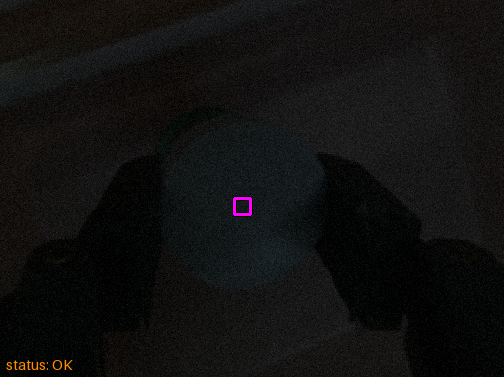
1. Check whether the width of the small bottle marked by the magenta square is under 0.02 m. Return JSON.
{"estimate": false}
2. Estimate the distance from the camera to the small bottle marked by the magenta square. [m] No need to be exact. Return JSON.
{"estimate_m": 0.08}
